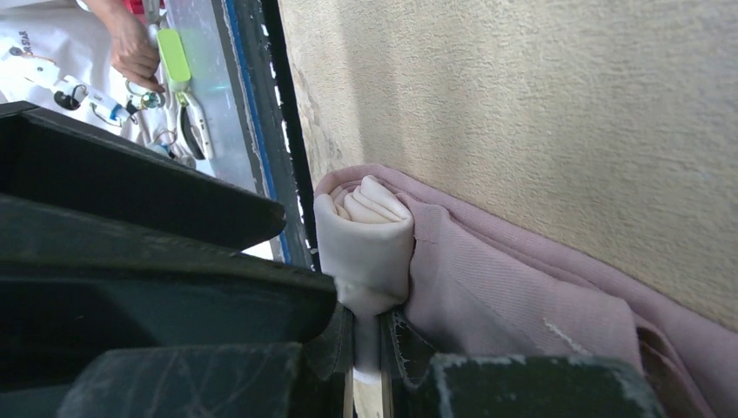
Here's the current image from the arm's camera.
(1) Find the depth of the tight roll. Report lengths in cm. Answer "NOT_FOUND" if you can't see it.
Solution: 10.9cm.
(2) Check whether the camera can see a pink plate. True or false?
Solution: False.
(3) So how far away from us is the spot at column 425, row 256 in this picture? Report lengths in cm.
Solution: 10.9cm.
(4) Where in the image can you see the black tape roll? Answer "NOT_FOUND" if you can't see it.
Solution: NOT_FOUND
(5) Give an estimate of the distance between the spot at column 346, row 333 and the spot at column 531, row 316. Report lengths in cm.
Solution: 4.8cm.
